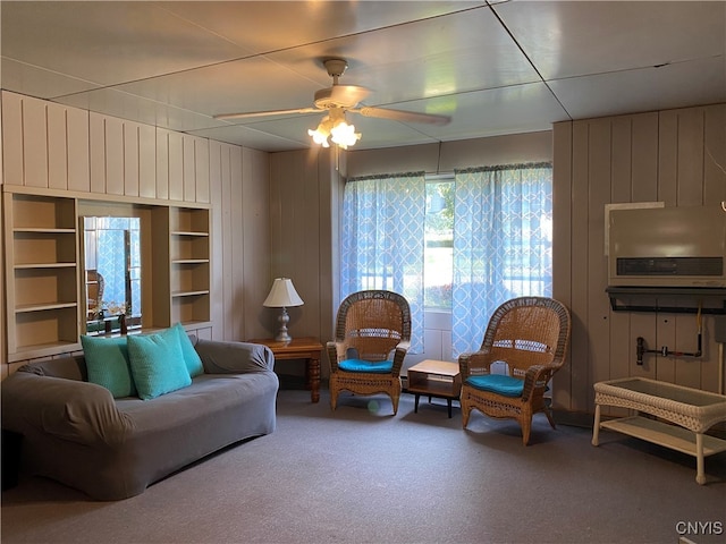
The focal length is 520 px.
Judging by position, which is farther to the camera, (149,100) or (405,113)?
(149,100)

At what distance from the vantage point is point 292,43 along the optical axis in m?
2.52

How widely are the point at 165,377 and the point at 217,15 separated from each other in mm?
2291

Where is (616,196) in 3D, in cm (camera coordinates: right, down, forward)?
(193, -57, 398)

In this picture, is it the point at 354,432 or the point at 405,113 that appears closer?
the point at 405,113

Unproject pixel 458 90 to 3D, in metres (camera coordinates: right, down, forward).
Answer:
(0.61, -1.16, 3.33)

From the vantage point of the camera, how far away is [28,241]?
3.50 m

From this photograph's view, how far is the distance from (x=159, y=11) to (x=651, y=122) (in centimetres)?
340

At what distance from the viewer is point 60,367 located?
335 centimetres

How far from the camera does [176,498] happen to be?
9.52ft

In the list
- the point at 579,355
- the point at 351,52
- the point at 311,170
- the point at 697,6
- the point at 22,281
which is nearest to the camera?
the point at 697,6

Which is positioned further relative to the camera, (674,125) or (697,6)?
(674,125)

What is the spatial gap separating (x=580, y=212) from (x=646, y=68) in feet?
4.56

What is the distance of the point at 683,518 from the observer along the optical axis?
2.64 metres

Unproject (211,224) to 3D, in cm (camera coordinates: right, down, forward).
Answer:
(-138, -43, 477)

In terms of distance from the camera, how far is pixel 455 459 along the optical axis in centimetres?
342

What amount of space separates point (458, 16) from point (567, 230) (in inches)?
94.7

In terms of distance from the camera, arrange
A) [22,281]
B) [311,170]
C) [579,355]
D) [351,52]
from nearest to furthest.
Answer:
[351,52], [22,281], [579,355], [311,170]

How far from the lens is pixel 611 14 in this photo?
2.22m

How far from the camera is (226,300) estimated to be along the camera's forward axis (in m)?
4.98

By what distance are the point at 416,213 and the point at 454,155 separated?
2.10 ft

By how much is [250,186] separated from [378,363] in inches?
86.9

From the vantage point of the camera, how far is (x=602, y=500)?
284 centimetres
